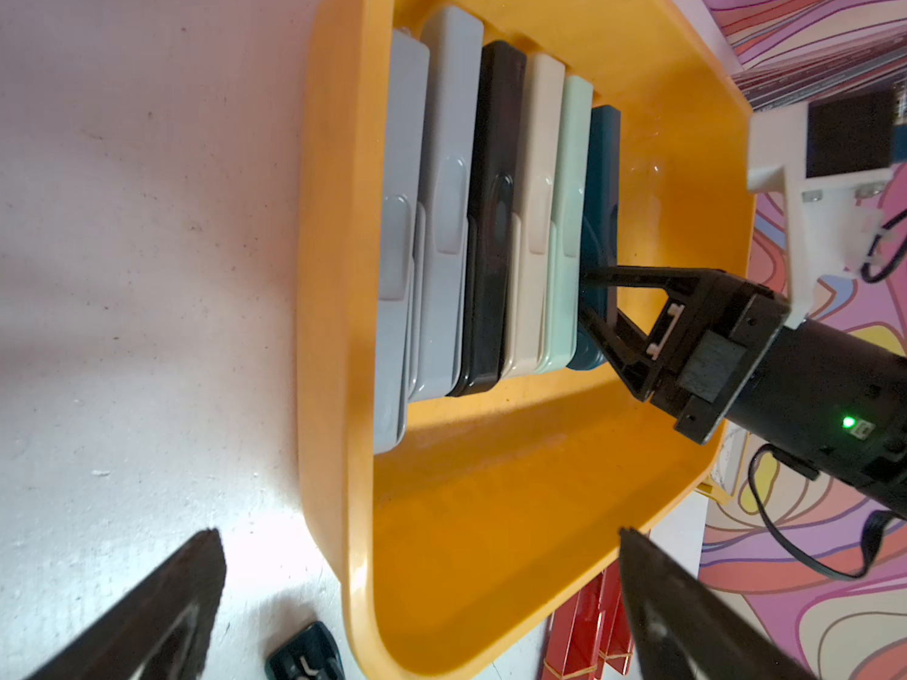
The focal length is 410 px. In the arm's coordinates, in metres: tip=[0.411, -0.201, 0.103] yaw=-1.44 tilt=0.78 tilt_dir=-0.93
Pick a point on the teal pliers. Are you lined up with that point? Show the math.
Teal pliers: at (604, 175)
Going straight down, the gripper lands at: (272, 441)
Gap right in the image ≈ 0.183 m
Gap up in the image ≈ 0.112 m
Image right, in the arm's axes = (cos(yaw), sin(yaw)) = (cos(-1.44), sin(-1.44)) = (0.130, -0.991)
Image up, in the arm's axes = (-sin(yaw), cos(yaw)) = (0.991, 0.130)
Move = gap right × image right + gap up × image up = 0.183 × (0.130, -0.991) + 0.112 × (0.991, 0.130) = (0.135, -0.167) m
Target = tip + move = (0.411, -0.201) + (0.135, -0.167) = (0.546, -0.368) m
Length of the move = √(0.135² + (-0.167)²) = 0.215 m
Lined up (within 0.02 m)? 0.215 ≥ 0.02, so no
